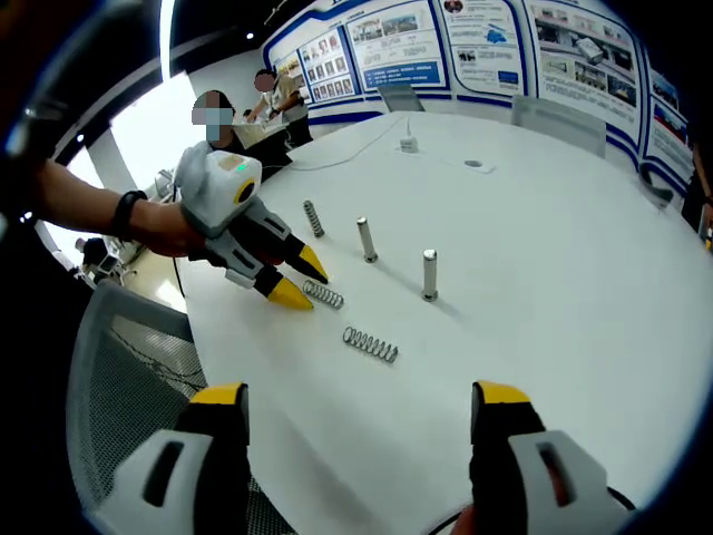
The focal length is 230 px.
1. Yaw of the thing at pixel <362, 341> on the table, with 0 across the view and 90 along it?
34°
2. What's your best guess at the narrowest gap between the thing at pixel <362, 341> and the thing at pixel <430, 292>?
6.1 cm
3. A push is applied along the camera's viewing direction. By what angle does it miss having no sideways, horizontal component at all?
46°
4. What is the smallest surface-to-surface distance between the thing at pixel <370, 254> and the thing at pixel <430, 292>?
7.6 cm
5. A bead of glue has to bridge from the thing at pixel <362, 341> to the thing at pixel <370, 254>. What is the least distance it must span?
9.4 cm
